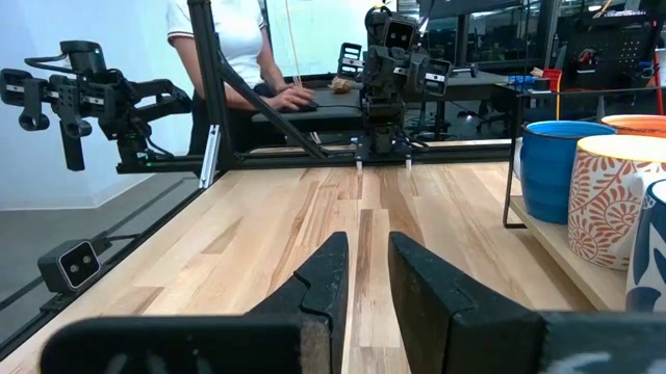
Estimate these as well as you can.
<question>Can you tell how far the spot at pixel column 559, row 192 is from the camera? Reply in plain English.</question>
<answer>Relative to the camera, the spot at pixel column 559, row 192 sits at a depth of 0.363 meters.</answer>
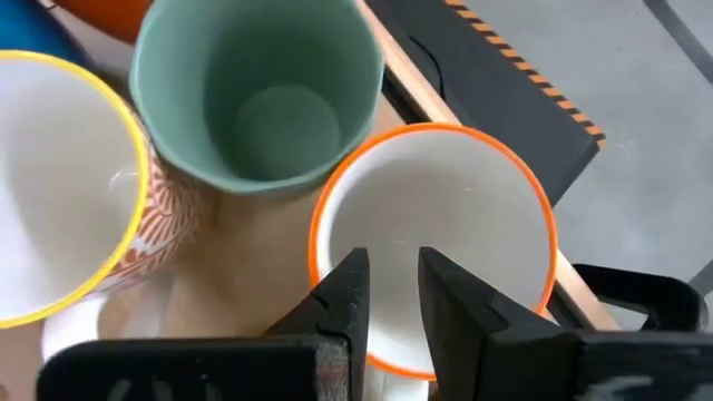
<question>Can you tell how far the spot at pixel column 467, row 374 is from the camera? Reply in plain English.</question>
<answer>Relative to the camera, the spot at pixel column 467, row 374 sits at a depth of 0.069 meters.</answer>
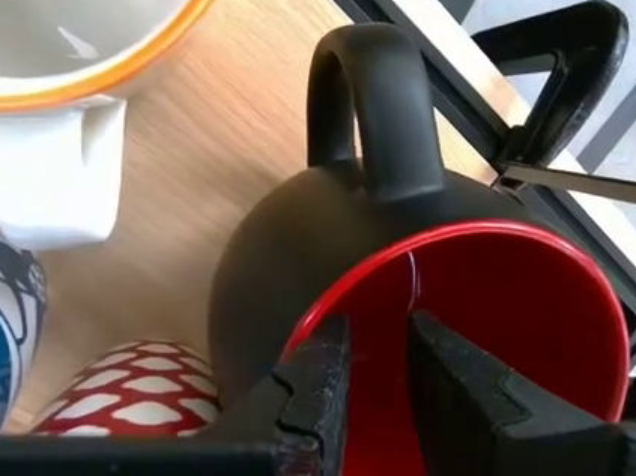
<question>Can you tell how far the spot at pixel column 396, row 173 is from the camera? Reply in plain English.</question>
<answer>Relative to the camera, the spot at pixel column 396, row 173 sits at a depth of 0.105 meters.</answer>
